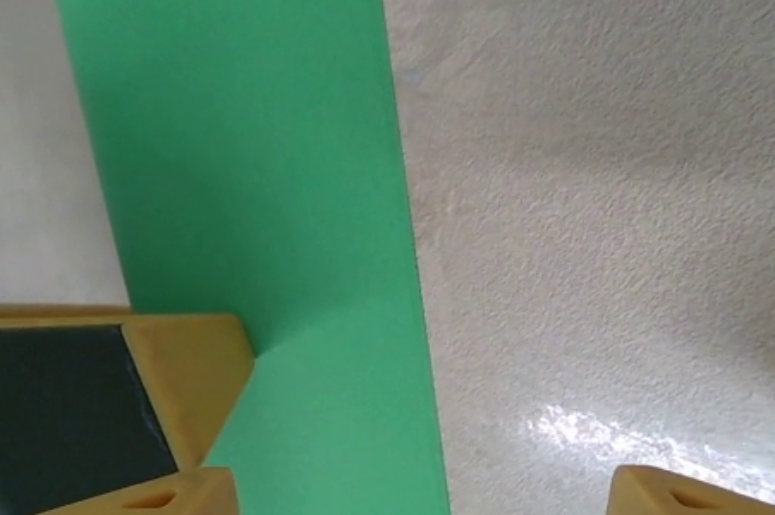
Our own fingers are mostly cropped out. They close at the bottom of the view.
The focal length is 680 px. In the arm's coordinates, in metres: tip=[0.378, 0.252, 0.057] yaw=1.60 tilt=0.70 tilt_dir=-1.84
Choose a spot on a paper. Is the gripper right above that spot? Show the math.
Paper: pixel (268, 241)
Spot straight below the gripper: (574, 383)
Error right in the picture ~ -0.081 m
Error up in the picture ~ 0.016 m
Picture right, in the arm's axes = (cos(yaw), sin(yaw)) = (cos(1.60), sin(1.60)) = (-0.029, 1.000)
Picture up, in the arm's axes = (-sin(yaw), cos(yaw)) = (-1.000, -0.029)
Move = error right * picture right + error up * picture up = -0.081 * (-0.029, 1.000) + 0.016 * (-1.000, -0.029) = (-0.014, -0.081) m
Goal = tip + move = (0.378, 0.252) + (-0.014, -0.081) = (0.364, 0.171) m
Length of the move = sqrt((-0.014)**2 + (-0.081)**2) = 0.082 m
Lined up (within 0.02 m)? 0.082 >= 0.02, so no
